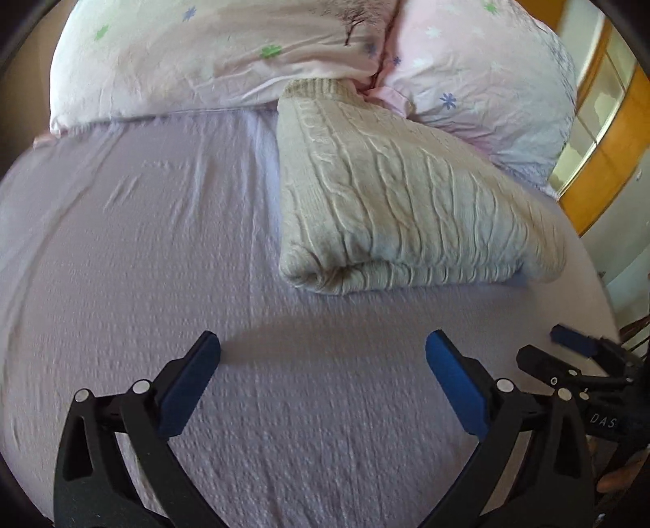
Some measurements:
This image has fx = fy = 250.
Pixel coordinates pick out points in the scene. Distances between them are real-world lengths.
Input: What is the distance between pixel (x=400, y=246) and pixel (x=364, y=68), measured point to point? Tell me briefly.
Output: Estimated: 27.6 cm.
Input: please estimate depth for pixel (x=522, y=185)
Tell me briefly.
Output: It's about 33.8 cm away.
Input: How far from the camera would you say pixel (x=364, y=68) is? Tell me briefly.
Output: It's roughly 24.1 cm from the lens.
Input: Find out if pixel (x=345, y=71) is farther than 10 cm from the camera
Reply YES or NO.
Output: YES.
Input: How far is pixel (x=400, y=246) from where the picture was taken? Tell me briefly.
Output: 11.2 cm from the camera.
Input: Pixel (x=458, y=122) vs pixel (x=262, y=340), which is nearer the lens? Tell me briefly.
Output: Pixel (x=262, y=340) is nearer the lens.
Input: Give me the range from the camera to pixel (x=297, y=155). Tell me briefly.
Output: 12.4 cm, roughly.
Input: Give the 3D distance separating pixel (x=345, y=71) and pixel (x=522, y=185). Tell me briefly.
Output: ~37.2 cm
